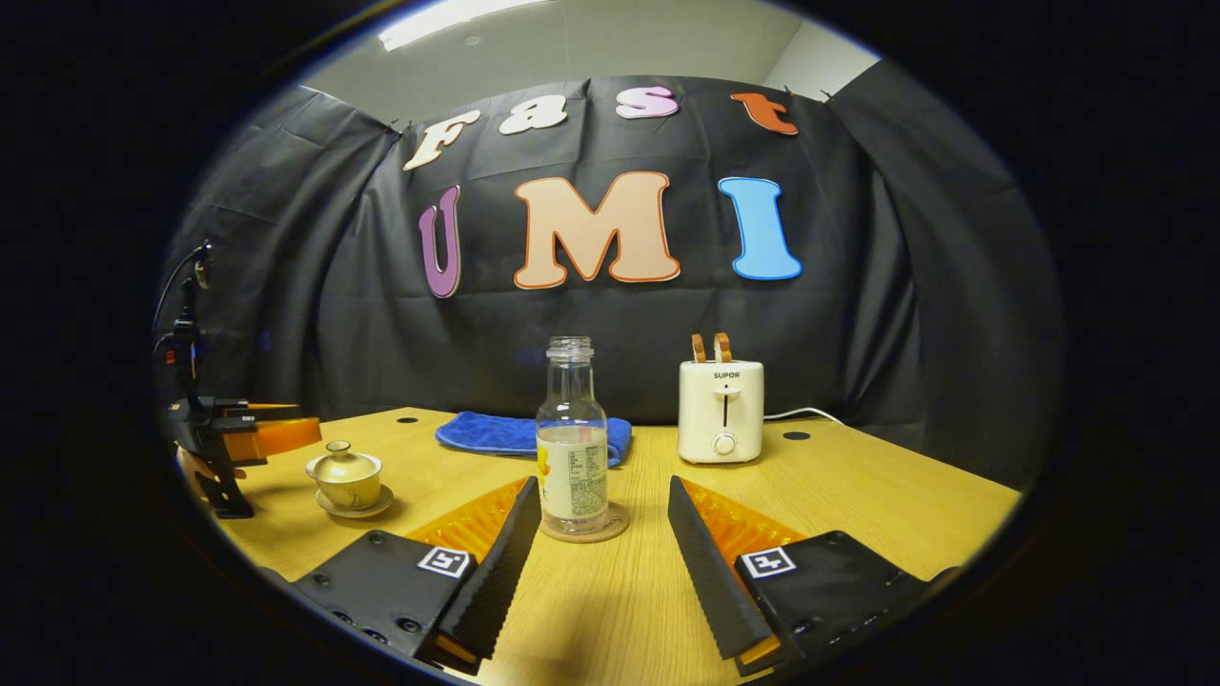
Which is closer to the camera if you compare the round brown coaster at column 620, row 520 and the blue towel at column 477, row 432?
round brown coaster
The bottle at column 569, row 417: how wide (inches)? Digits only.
2.2
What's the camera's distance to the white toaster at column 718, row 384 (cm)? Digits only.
38.6
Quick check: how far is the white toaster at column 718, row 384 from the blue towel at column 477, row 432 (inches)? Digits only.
16.2
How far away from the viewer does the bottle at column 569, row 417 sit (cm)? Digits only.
23.0
